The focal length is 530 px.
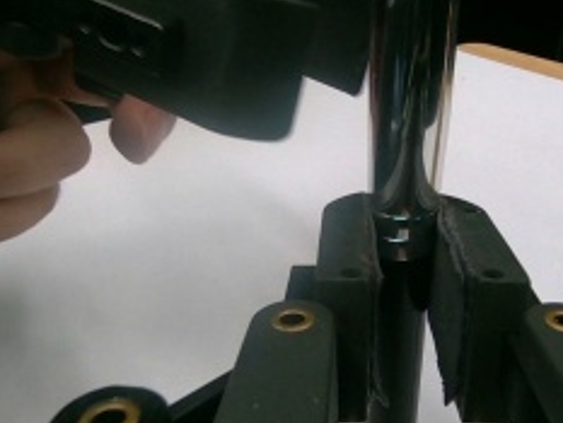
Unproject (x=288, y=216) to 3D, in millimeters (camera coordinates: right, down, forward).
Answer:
(5, 3, 301)

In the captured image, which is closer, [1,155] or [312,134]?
[1,155]

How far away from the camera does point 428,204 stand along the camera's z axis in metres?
0.086

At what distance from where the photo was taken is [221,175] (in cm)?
35.0

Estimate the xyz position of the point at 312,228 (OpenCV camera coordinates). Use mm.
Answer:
(18, 9, 289)

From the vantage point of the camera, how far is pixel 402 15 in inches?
3.03

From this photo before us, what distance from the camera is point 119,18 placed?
0.282 ft

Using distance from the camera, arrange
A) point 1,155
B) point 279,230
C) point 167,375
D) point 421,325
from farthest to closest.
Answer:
point 279,230 > point 167,375 > point 1,155 > point 421,325

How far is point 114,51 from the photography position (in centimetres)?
9.0

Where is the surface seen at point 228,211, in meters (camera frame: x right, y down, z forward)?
(-0.030, 0.000, 0.313)

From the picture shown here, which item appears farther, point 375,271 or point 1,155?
point 1,155

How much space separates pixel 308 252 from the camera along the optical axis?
0.886 ft

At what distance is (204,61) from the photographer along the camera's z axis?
83 mm

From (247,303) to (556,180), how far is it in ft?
0.660

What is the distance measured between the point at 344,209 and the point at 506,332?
3.5cm

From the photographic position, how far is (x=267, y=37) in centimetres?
8.0

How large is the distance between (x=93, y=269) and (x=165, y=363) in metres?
0.083

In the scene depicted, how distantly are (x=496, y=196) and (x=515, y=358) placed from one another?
0.247m

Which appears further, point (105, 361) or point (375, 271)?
point (105, 361)

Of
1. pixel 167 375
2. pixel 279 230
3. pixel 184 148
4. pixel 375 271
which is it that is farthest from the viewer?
pixel 184 148

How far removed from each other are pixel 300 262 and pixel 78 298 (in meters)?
0.106

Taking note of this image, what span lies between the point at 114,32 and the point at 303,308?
5.4cm

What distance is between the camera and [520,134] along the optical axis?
358mm
